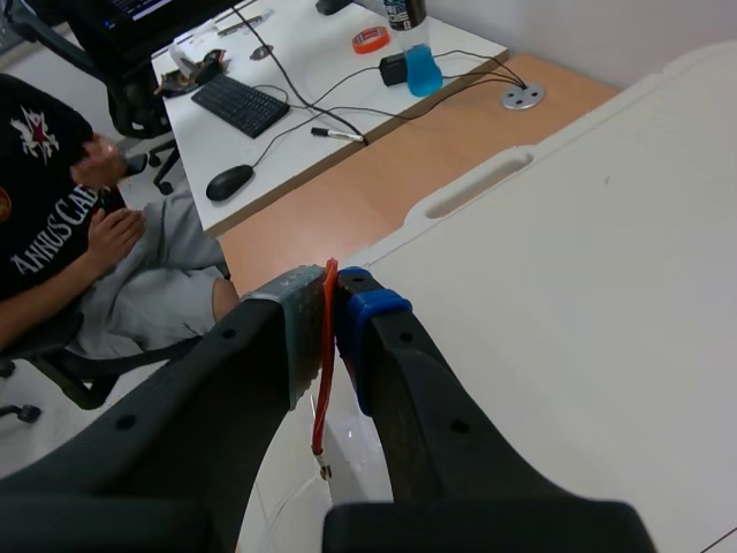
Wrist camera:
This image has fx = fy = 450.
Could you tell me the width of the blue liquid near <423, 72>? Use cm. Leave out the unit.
5.8
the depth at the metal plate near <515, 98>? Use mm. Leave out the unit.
790
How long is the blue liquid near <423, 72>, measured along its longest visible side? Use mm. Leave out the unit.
88
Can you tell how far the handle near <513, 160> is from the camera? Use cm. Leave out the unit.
39.3
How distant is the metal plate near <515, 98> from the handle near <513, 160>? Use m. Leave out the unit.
0.467
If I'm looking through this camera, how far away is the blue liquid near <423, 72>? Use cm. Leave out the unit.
85.6
